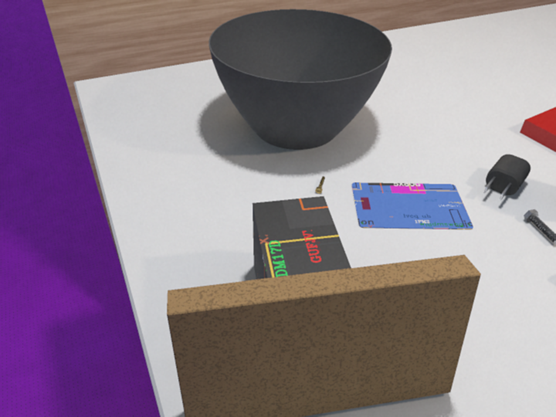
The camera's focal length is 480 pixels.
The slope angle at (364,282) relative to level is 11 deg.
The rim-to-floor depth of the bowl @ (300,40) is 7.9 cm.
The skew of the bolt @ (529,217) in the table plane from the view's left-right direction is 73 deg.
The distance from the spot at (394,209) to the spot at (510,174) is 9.6 cm.
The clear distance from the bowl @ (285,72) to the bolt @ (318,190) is 3.7 cm.
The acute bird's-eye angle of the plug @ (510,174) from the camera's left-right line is 50 deg.
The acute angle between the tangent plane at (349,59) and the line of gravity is 23 deg.
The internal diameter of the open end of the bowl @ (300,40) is 15.2 cm.
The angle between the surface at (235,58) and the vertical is 21 deg.
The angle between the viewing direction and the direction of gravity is 49 deg.
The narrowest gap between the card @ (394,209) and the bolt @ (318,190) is 2.2 cm.
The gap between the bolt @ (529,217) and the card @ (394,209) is 4.0 cm.
